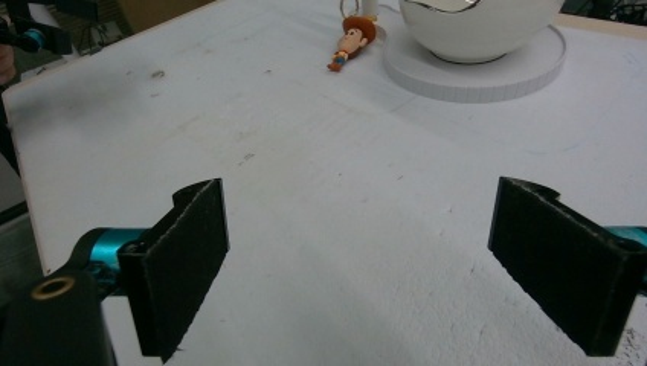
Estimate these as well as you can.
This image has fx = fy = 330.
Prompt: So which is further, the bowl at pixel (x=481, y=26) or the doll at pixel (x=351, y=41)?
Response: The doll

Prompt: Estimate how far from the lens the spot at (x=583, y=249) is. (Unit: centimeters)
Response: 6.8 cm

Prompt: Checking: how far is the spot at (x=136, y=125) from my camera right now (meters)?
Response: 0.345 m

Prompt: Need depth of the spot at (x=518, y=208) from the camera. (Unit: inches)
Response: 3.5 in

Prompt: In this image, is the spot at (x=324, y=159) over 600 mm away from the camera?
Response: No

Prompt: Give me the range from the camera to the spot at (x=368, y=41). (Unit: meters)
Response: 0.374 m

